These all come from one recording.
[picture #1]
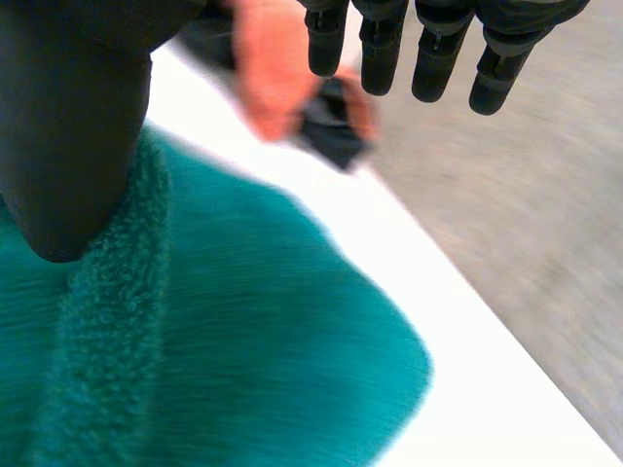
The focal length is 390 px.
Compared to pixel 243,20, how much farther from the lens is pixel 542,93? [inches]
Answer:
Approx. 5.7 inches
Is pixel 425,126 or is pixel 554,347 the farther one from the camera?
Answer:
Pixel 425,126
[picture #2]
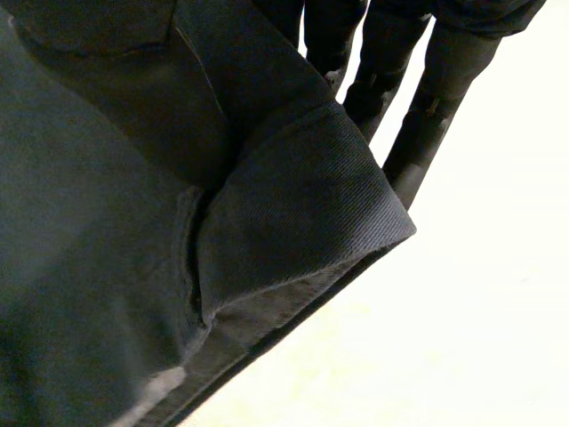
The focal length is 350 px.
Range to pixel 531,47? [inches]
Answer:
Approx. 30.6 inches
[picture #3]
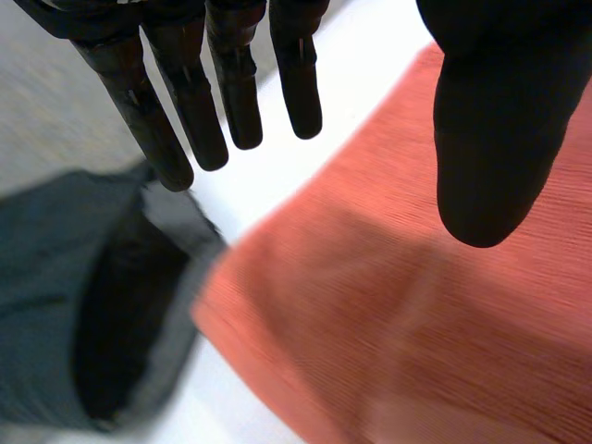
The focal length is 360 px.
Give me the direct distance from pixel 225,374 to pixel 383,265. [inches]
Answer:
Approx. 4.8 inches
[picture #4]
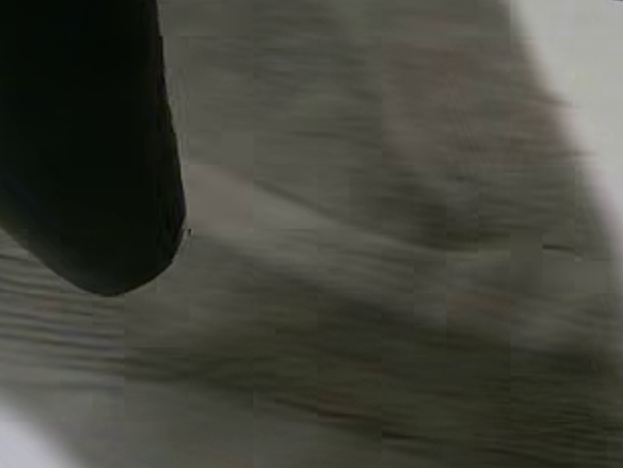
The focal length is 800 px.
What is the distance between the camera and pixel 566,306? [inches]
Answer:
Approx. 9.2 inches
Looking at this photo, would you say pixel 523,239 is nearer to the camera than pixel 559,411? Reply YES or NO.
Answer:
NO
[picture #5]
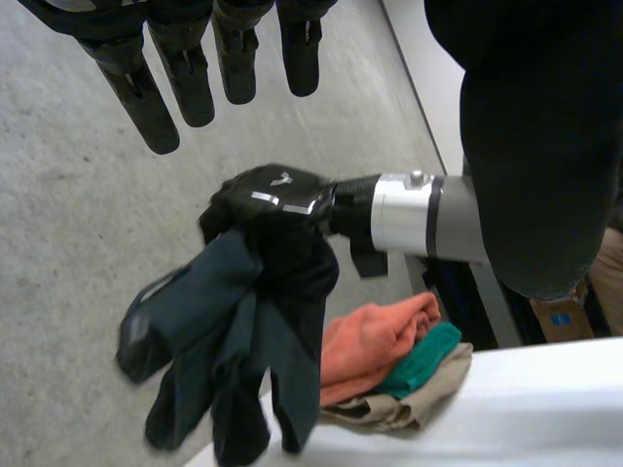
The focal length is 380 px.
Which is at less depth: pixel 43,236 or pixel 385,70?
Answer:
Pixel 43,236
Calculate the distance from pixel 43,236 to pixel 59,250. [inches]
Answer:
Approx. 1.2 inches
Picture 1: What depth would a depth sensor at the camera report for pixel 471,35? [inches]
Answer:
Approx. 28.0 inches
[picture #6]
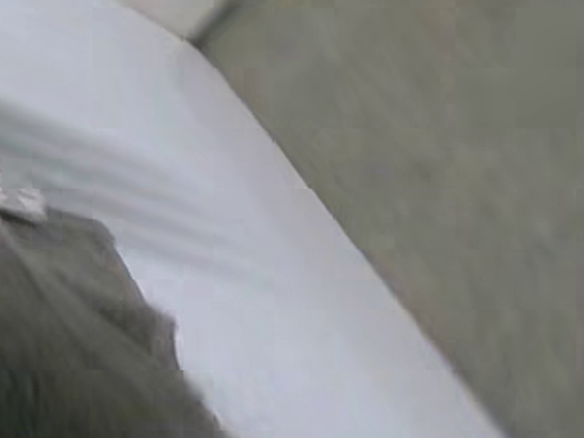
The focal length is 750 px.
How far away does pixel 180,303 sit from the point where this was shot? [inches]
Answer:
Approx. 15.3 inches
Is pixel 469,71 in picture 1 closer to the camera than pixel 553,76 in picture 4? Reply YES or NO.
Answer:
NO
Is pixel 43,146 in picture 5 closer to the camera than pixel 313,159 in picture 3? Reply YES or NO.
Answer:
NO
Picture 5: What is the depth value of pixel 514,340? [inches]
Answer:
Approx. 60.7 inches
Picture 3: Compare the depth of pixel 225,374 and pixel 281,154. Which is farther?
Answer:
Pixel 281,154
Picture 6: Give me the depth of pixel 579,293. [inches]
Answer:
Approx. 25.4 inches
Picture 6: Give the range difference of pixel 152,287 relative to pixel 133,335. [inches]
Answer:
Approx. 2.1 inches
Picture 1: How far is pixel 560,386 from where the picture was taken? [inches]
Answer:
Approx. 21.0 inches
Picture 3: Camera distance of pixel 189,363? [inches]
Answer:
Approx. 9.8 inches
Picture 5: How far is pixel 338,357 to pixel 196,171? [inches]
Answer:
Approx. 22.3 inches
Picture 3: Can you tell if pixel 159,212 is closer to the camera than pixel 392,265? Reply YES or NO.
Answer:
NO
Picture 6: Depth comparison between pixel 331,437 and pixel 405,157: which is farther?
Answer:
Pixel 405,157
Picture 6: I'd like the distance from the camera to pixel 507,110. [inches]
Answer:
Approx. 28.1 inches
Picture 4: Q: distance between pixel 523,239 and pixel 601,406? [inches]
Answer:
Approx. 2.7 inches
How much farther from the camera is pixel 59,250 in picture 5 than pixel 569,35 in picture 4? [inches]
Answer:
9.0 inches
